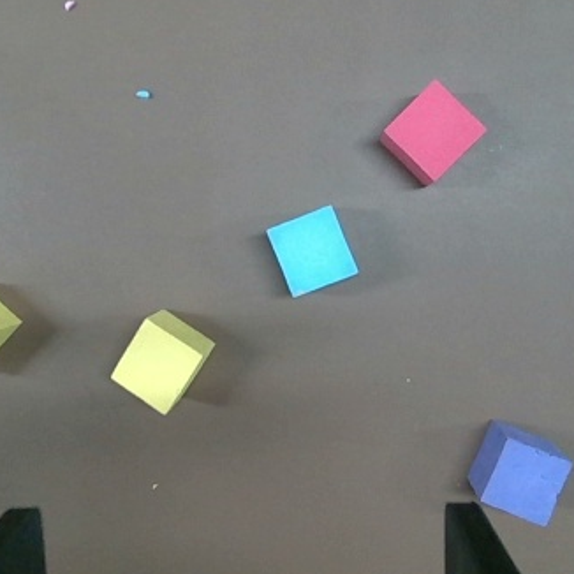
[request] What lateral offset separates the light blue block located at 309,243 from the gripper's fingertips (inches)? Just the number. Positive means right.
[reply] 1.2
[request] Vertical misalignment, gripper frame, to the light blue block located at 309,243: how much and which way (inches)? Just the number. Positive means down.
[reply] -1.2
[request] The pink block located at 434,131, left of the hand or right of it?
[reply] right
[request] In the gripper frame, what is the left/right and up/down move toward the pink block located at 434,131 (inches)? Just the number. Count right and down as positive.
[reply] 5.1, -4.8
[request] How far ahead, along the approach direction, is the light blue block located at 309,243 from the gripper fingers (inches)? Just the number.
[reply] 16.0
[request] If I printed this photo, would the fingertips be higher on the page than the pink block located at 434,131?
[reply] no
